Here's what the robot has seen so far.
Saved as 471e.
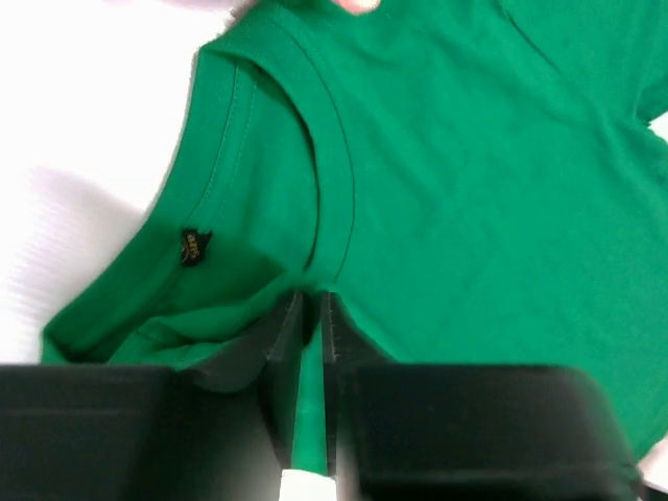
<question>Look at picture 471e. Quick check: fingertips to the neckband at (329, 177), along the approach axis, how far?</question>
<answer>The axial distance from the jaws to the neckband at (329, 177) is 6.4 cm.</answer>
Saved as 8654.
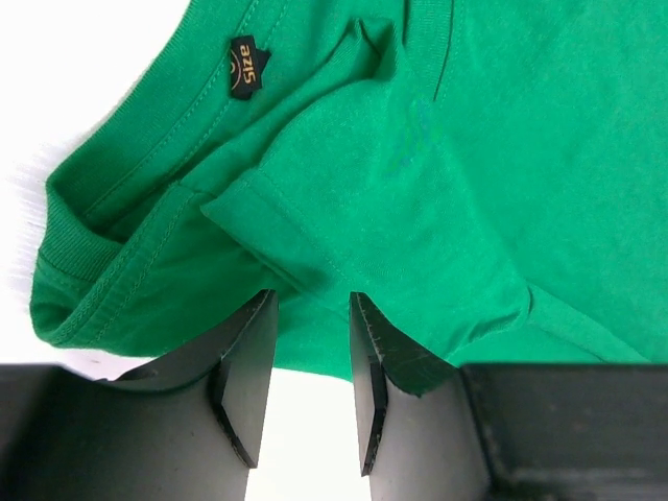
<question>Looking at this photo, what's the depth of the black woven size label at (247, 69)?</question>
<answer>Looking through the camera, the black woven size label at (247, 69) is about 12.8 cm away.</answer>
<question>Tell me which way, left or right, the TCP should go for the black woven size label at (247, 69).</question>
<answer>To grasp the black woven size label at (247, 69), the jaws have to slide left.</answer>
